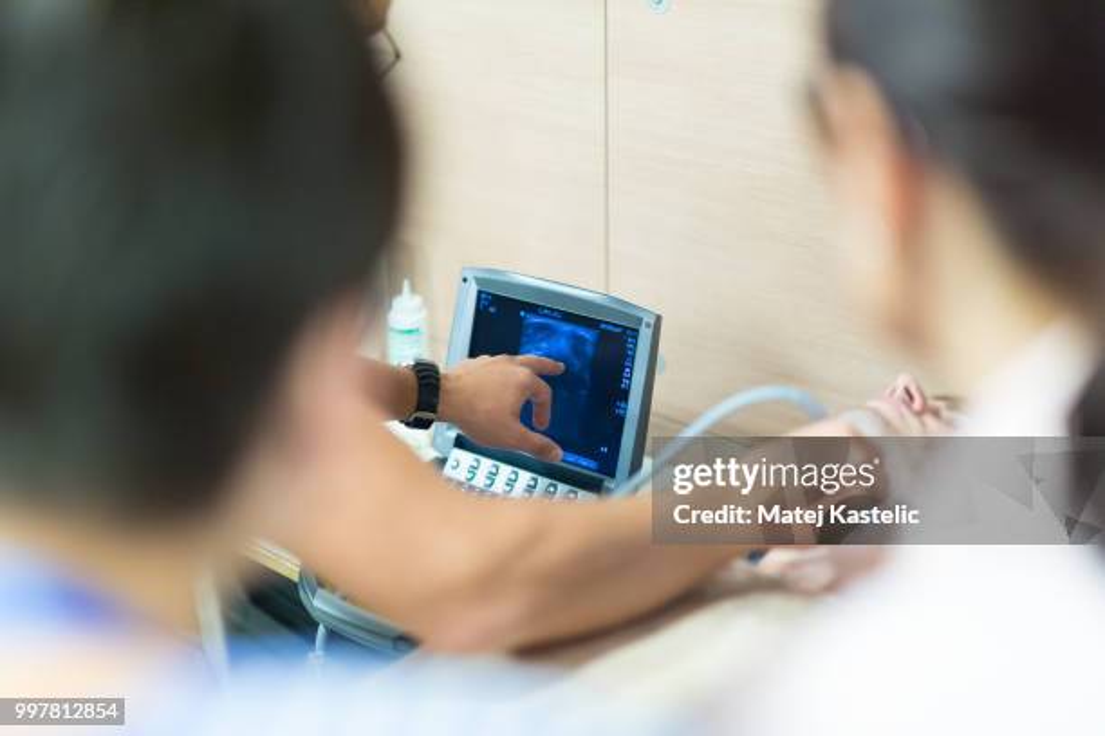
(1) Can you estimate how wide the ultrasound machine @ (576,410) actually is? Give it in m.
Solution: ~0.287 meters.
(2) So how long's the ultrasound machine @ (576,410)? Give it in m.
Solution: ~0.587 meters.
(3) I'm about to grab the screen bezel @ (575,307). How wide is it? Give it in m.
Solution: ~0.287 meters.
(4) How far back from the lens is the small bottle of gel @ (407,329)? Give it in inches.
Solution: ~113.4 inches.
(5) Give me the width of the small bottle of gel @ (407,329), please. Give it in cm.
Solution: ~5.7 centimeters.
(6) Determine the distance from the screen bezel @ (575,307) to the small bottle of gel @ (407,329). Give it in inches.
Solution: ~20.2 inches.
